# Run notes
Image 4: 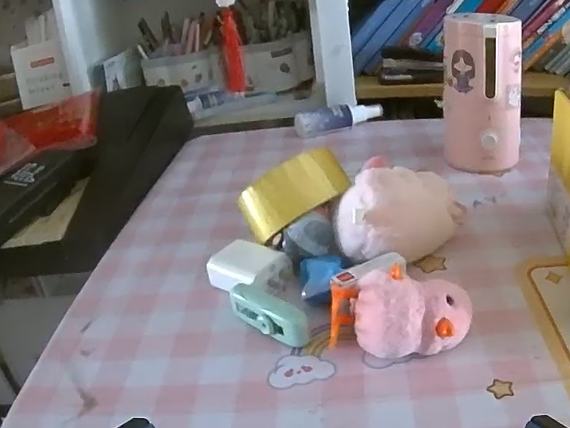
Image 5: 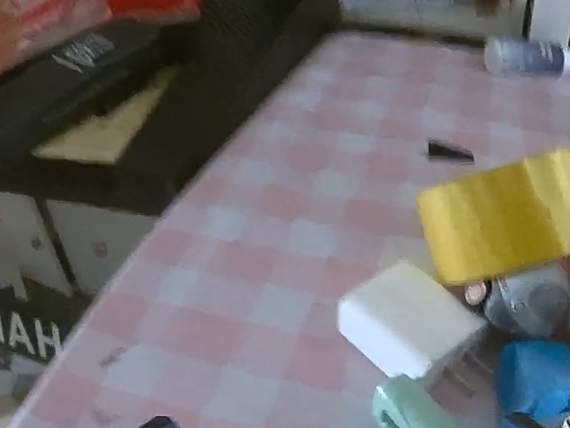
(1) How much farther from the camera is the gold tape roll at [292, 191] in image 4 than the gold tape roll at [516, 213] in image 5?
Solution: 202 mm.
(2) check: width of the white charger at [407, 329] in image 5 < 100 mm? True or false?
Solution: True.
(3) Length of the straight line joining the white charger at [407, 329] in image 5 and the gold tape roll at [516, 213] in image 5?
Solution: 65 mm.
